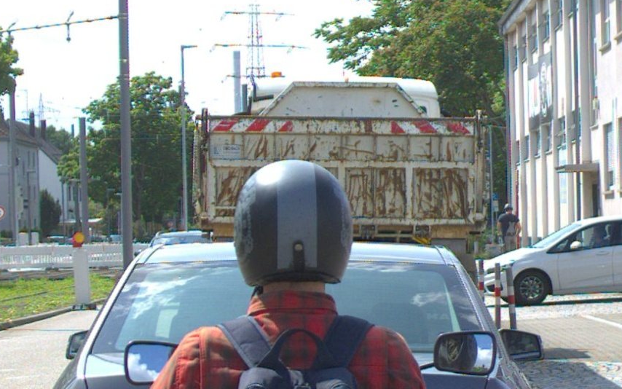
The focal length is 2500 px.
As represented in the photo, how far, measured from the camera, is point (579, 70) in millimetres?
67907

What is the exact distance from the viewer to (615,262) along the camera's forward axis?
151ft

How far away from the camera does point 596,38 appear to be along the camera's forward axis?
6357cm

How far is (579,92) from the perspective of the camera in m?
67.9

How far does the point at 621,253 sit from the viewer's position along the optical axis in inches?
1817

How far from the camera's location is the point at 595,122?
61832mm

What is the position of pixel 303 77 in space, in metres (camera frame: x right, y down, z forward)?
(-0.09, -1.31, 28.28)

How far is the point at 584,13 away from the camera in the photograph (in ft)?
220

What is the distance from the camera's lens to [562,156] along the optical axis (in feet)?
237

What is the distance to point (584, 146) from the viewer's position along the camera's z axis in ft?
222

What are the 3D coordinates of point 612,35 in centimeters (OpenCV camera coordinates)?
(715, -375, 5916)
